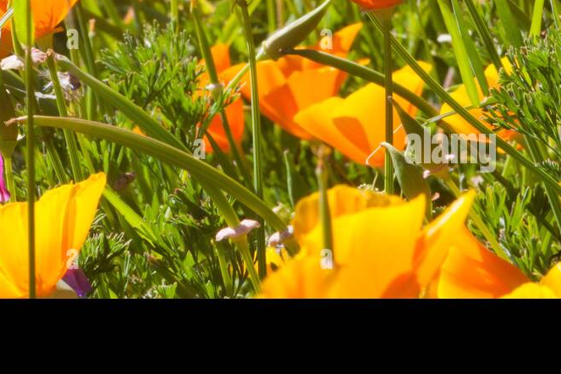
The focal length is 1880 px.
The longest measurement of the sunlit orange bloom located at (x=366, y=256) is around 5.1 centimeters.
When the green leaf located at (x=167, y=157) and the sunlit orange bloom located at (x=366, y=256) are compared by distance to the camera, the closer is the sunlit orange bloom.
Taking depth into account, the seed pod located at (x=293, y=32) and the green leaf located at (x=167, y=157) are 9.5 centimeters apart.
